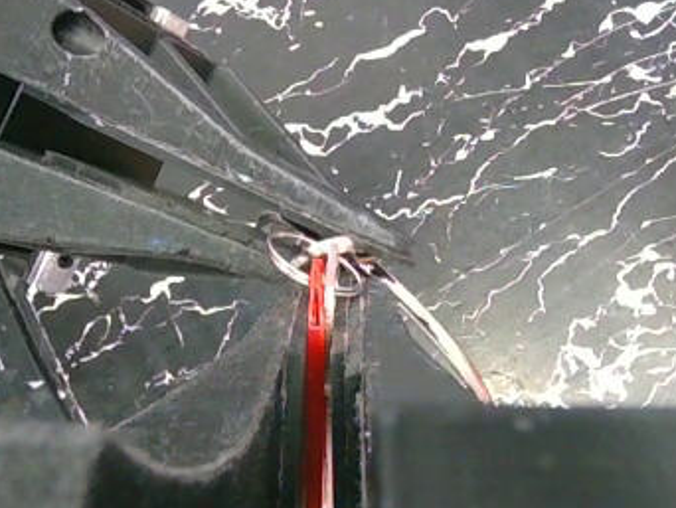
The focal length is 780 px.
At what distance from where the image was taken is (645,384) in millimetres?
442

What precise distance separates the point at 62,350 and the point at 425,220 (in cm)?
23.8

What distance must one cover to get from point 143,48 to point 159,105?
0.058ft

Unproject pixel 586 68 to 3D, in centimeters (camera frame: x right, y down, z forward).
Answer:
(16.5, -12.3, 50.2)

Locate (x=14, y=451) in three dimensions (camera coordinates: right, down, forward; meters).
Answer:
(-0.014, 0.009, 0.036)

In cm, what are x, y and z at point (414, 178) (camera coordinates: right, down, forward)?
(4.9, -4.8, 49.4)

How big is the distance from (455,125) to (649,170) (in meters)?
0.125

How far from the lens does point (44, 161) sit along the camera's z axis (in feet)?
0.512

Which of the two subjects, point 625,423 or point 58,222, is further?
point 58,222

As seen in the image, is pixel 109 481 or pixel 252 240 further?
pixel 252 240

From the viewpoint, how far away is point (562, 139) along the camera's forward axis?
490 mm

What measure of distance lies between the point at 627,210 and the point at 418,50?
17.4 cm

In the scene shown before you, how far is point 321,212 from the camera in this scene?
167mm

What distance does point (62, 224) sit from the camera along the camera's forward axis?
0.152 metres

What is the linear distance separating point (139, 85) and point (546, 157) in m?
0.380

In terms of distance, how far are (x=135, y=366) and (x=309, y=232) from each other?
0.340 meters

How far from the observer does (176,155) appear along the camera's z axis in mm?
155

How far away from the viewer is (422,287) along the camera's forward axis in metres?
0.472

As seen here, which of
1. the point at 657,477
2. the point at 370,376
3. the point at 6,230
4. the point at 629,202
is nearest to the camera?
the point at 657,477

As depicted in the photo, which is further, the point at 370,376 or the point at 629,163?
the point at 629,163

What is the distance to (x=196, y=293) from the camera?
1.605 ft

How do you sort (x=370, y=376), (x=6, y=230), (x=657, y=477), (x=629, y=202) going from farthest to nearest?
(x=629, y=202), (x=6, y=230), (x=370, y=376), (x=657, y=477)

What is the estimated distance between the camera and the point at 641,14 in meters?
0.509
